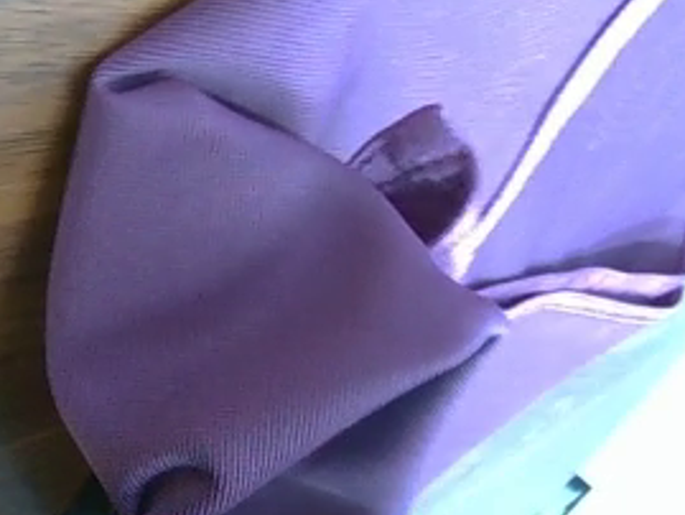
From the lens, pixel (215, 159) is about 11 centimeters away.
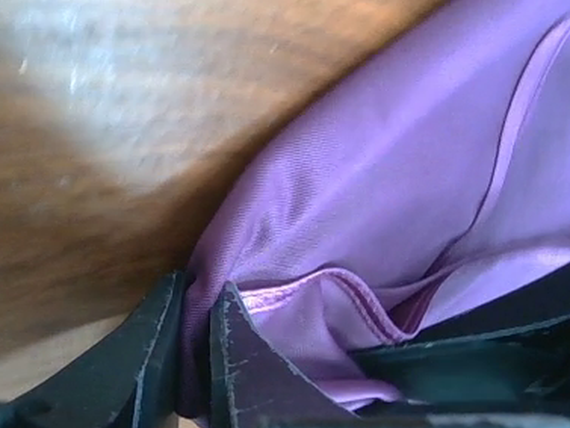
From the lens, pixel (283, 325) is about 17 centimeters away.
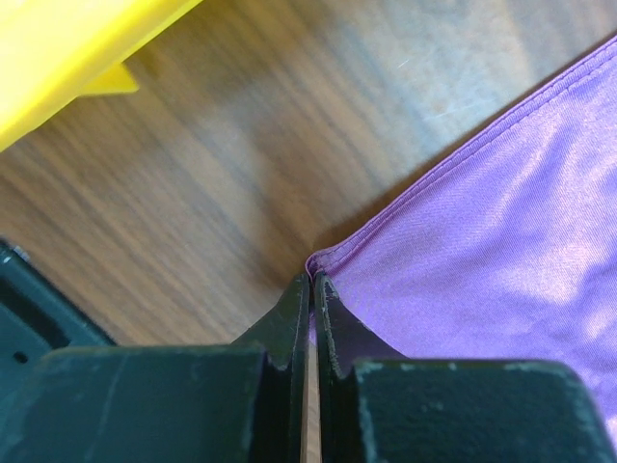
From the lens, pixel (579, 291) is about 15 centimeters away.
